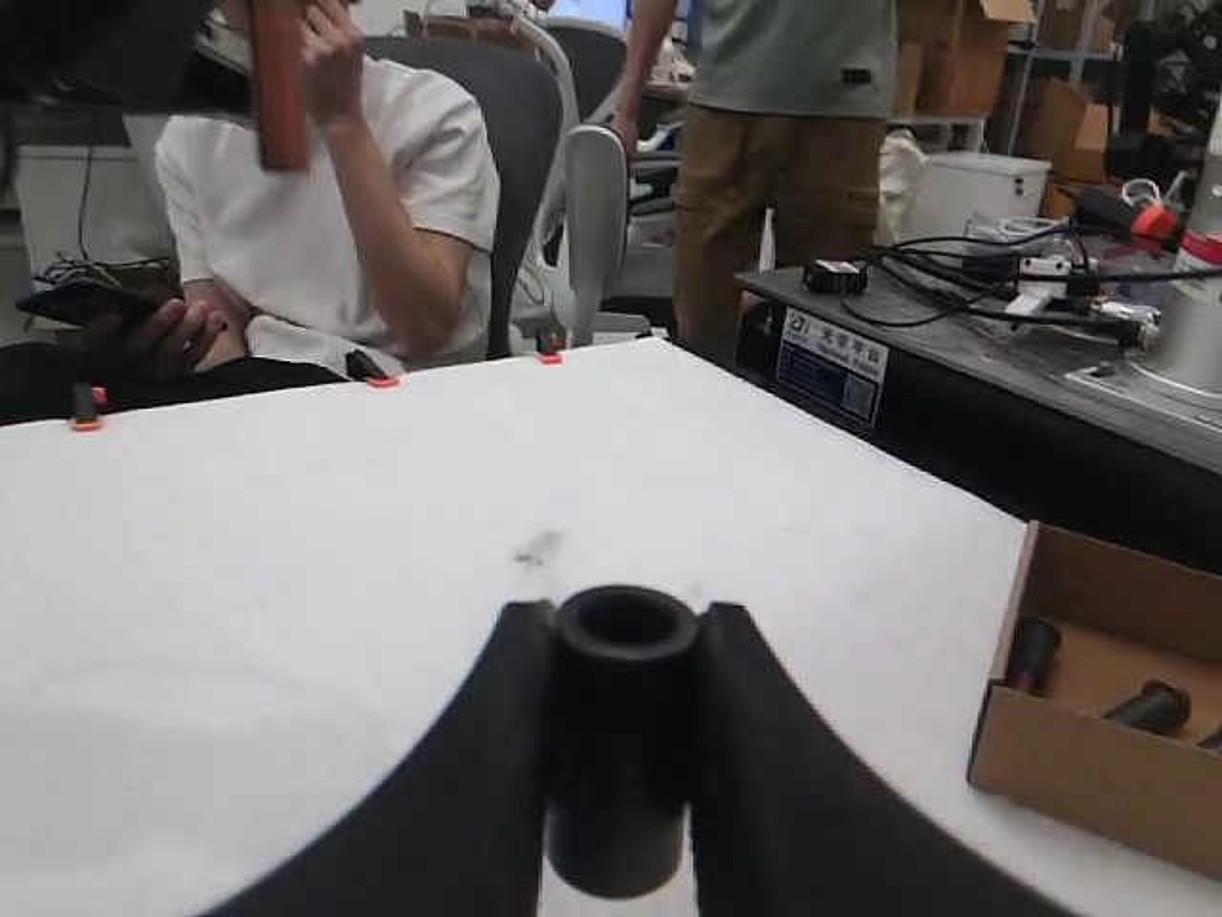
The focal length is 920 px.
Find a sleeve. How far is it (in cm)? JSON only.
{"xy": [447, 182], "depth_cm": 95.1}
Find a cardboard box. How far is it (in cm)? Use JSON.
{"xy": [913, 77], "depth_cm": 328.8}
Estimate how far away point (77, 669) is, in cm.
38.6
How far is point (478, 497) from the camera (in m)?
0.55
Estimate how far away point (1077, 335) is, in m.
0.73
